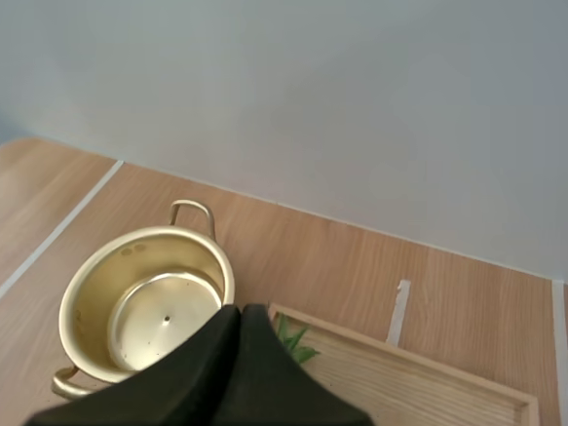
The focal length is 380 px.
**Question:** Give an estimate of the distance between the surface at <216, 174> and the surface at <410, 323>. [inches] Just the number.
**Answer:** 12.2

**Question:** Give an estimate of the distance between the surface at <500, 34> and the surface at <65, 159>. [inches] Just the number.
**Answer:** 23.8

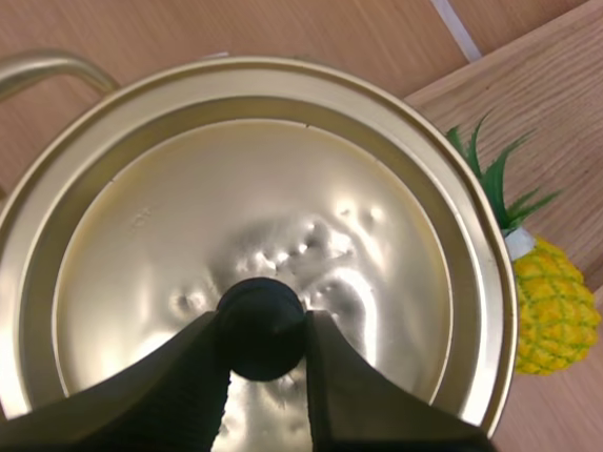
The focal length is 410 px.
**Question:** Give an estimate of the distance between the surface at <222, 406> and the surface at <386, 141>. [inches] Just the number.
**Answer:** 3.9

**Question:** Give an estimate of the distance between the surface at <448, 387> and the surface at <363, 385>. [inches] Just the number.
**Answer:** 3.0

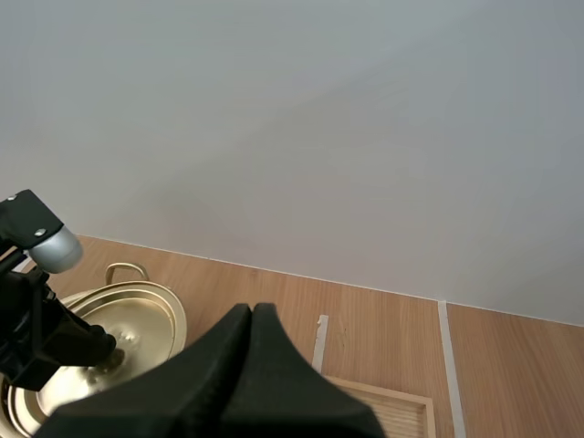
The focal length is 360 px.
**Question:** Give an estimate of the distance between the surface at <459, 344> and the surface at <506, 317>. [inches] Just the number.
**Answer:** 3.6

**Question:** Give an estimate of the distance between the surface at <70, 322> and the surface at <156, 355>. [inches] Just the number.
**Answer:** 3.6

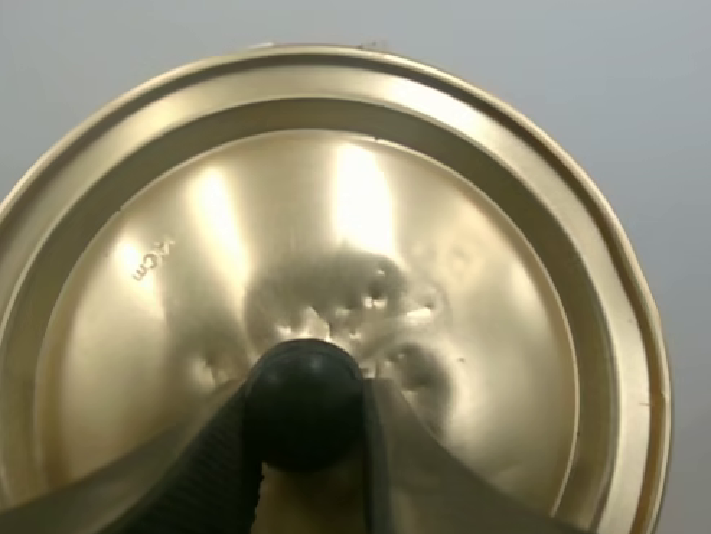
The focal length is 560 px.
**Question:** Give an estimate of the distance between the surface at <570, 16> and the surface at <61, 54>. [inches] Just the number.
**Answer:** 13.7

**Question:** Give an estimate of the distance between the surface at <620, 0> and the surface at <527, 104>. [inches] Just the number.
**Answer:** 3.8

